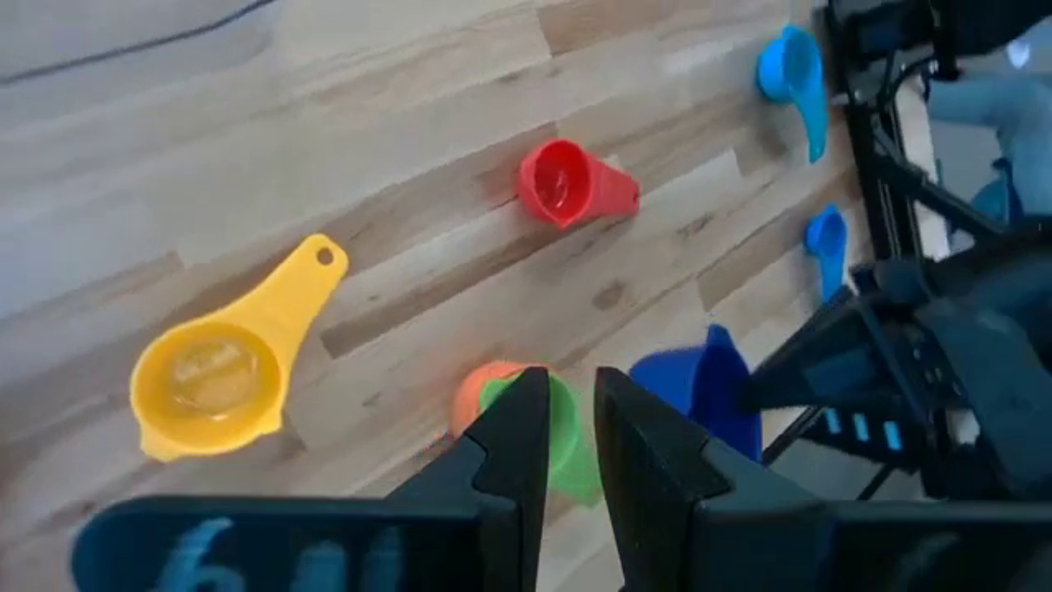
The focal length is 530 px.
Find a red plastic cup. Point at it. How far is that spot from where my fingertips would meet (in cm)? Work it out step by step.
Where the fingertips would meet: at (578, 393), depth ≈ 11.0 cm
Red plastic cup: at (576, 189), depth ≈ 41.8 cm
Ahead = object depth - fingertip depth = 41.8 - 11.0 = 30.8 cm
Right of the fingertips ≈ 2.6 cm
Down from the fingertips ≈ -10.6 cm
Straight-line distance = √(ahead² + right² + down²) = √(30.8² + 2.6² + (-10.6)²) = 32.7 cm
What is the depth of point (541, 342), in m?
0.431
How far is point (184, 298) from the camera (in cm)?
30.6
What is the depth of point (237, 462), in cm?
32.4
